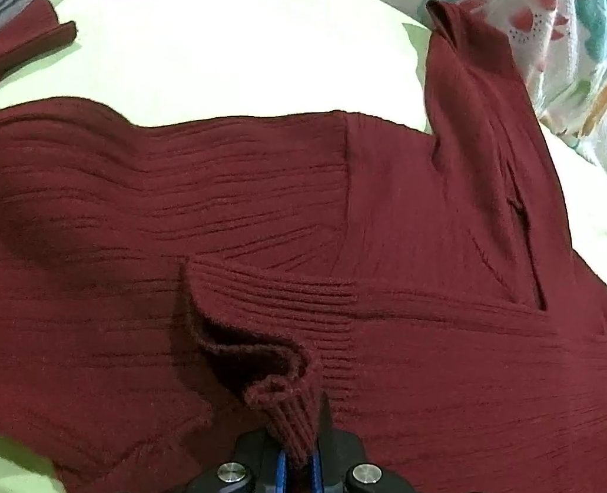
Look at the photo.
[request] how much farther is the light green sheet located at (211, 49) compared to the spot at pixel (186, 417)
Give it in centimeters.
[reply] 11.4
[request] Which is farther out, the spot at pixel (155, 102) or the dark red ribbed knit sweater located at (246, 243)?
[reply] spot at pixel (155, 102)
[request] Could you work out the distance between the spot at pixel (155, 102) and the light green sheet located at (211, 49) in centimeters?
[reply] 7.1
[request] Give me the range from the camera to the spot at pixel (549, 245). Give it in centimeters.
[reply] 25.9
